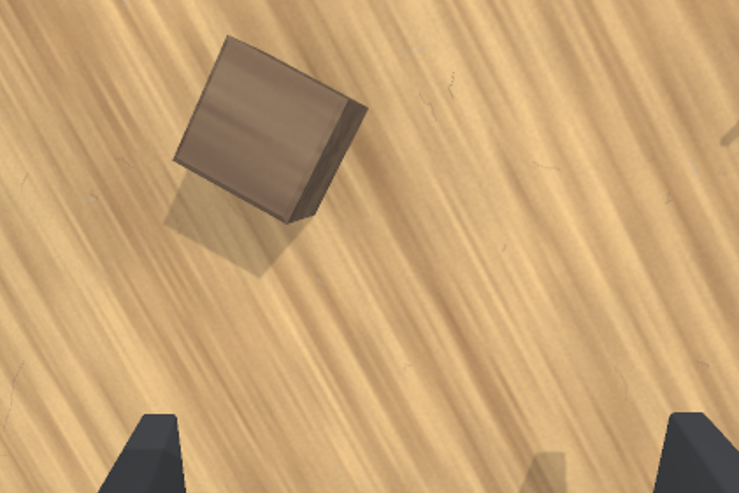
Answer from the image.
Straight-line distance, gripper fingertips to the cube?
5.9 centimetres
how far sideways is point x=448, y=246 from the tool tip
right 0.8 centimetres
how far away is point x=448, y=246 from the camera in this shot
13.9 centimetres
